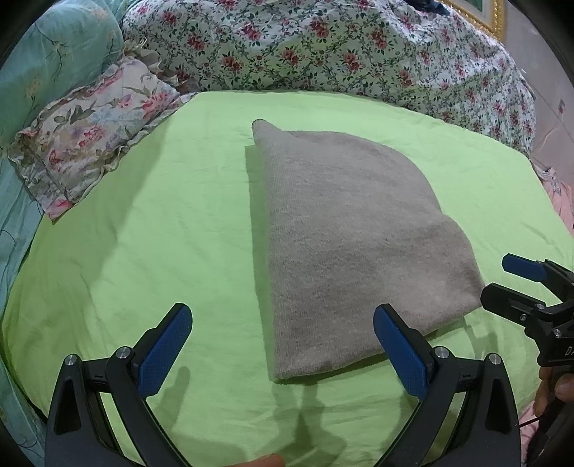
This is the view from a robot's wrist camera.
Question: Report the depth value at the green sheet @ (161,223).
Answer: That's 261 millimetres.

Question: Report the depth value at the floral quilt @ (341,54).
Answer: That's 373 millimetres.

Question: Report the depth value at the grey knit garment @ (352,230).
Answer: That's 192 millimetres.

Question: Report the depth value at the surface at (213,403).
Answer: That's 148 millimetres.

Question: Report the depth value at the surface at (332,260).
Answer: That's 181 millimetres.

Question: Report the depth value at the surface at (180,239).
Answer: That's 248 millimetres.

